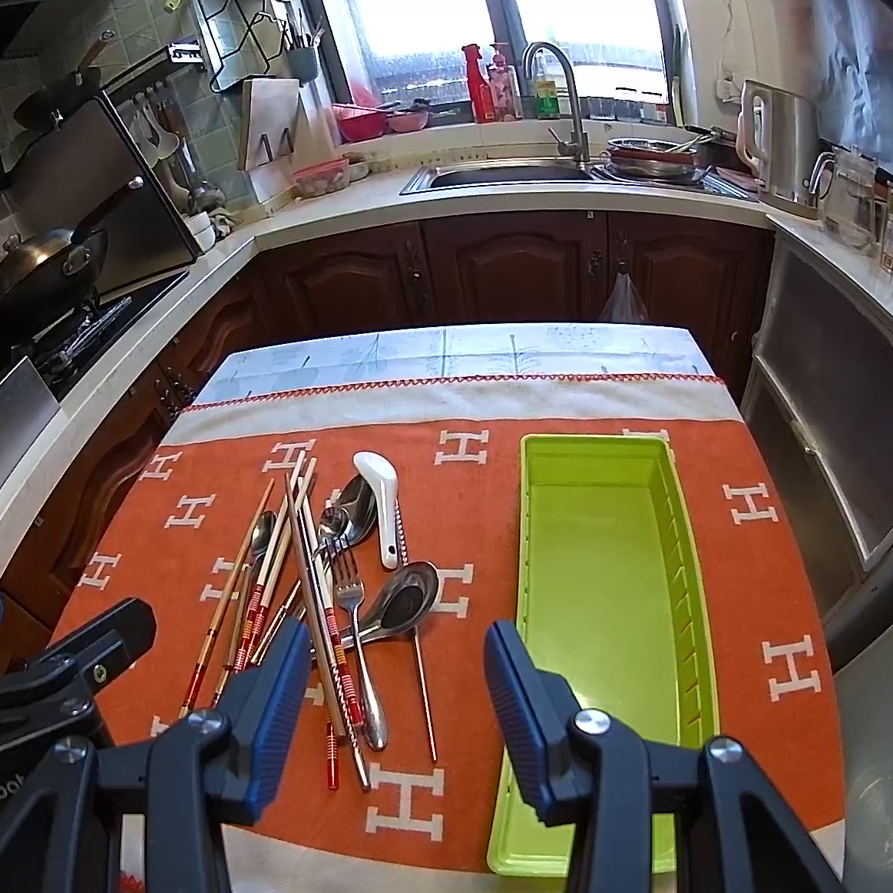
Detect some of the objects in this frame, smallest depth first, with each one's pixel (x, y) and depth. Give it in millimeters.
1. green plastic tray: [610, 599], 295 mm
2. metal spoon: [410, 592], 317 mm
3. metal fork: [348, 587], 346 mm
4. metal spoon: [352, 518], 375 mm
5. white ceramic spoon: [381, 475], 386 mm
6. metal faucet: [577, 148], 884 mm
7. stainless steel sink: [488, 172], 937 mm

